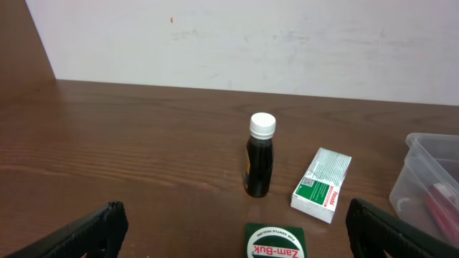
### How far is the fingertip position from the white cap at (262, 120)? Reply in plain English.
The distance separating the white cap at (262, 120) from the fingertips is 18.0 centimeters.

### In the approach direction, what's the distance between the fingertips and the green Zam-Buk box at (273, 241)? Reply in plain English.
Ignoring sideways offset, the green Zam-Buk box at (273, 241) is ahead of the fingertips along the tool axis by 9.1 centimeters.

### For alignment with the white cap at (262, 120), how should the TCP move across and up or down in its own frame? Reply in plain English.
The in-plane displacement from the gripper axis to the white cap at (262, 120) amounts to 3.6 centimeters right and 3.6 centimeters down.

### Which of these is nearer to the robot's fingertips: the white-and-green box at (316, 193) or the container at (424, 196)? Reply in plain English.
Between the white-and-green box at (316, 193) and the container at (424, 196), the end effector is closest to the white-and-green box.

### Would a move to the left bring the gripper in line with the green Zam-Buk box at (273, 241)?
No.

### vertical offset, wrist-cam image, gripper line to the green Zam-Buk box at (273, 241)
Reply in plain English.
The tool-frame vertical offset from the gripper line to the green Zam-Buk box at (273, 241) comes out to 13.3 centimeters down.

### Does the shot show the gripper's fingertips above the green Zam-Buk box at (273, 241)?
Yes.

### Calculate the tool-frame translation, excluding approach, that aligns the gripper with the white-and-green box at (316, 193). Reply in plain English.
The sideways and vertical offset from the gripper's axis to the white-and-green box at (316, 193) is 10.6 centimeters right and 12.5 centimeters down.

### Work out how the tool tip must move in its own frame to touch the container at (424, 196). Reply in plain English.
Using the gripper's own axes, the move from the fingertips to the container at (424, 196) is 21.0 centimeters right, 10.3 centimeters down and 12.1 centimeters forward.

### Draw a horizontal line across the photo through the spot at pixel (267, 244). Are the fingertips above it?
Yes.

